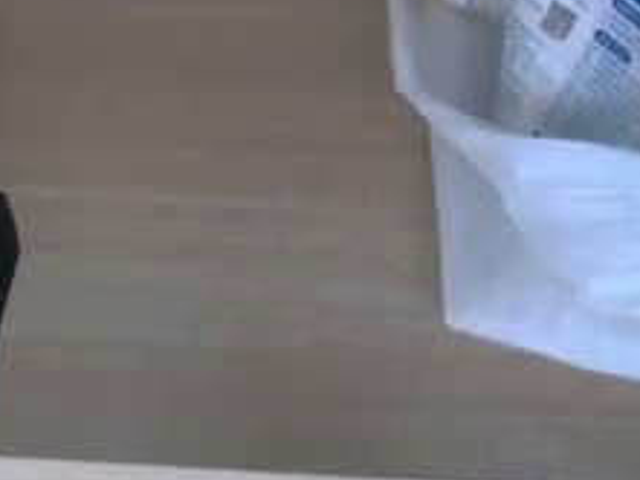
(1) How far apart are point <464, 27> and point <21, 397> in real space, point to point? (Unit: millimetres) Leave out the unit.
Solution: 268
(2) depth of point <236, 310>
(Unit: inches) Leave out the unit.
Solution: 15.7
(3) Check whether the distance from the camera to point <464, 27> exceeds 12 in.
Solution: yes
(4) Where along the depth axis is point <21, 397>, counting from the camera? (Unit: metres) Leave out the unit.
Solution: 0.374
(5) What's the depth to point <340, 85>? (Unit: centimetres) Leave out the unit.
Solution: 47.5
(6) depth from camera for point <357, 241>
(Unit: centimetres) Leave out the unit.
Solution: 42.1
